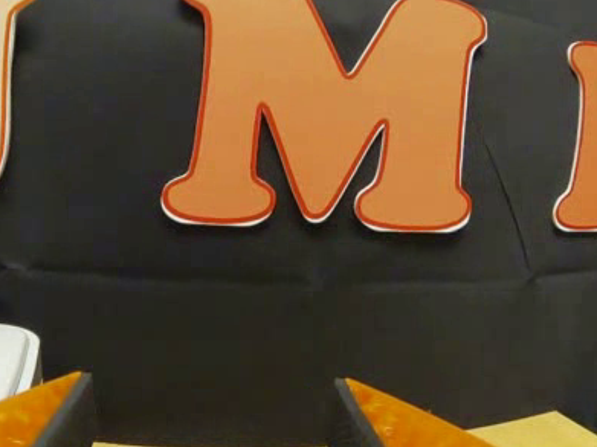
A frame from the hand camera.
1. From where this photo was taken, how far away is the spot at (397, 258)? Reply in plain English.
The spot at (397, 258) appears at a camera distance of 22.1 in.
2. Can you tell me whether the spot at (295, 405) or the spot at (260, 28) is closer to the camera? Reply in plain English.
Of the two, the spot at (295, 405) and the spot at (260, 28), the one nearest the camera is the spot at (260, 28).
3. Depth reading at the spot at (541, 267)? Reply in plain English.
The spot at (541, 267) lies at roughly 23.2 in from the camera.
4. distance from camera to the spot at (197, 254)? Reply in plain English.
The z-distance from the camera to the spot at (197, 254) is 20.1 in.
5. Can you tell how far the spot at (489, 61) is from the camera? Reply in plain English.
The spot at (489, 61) sits 21.0 in from the camera.
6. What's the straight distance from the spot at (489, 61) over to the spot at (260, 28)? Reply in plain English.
The real-world distance between the spot at (489, 61) and the spot at (260, 28) is approximately 11.1 in.
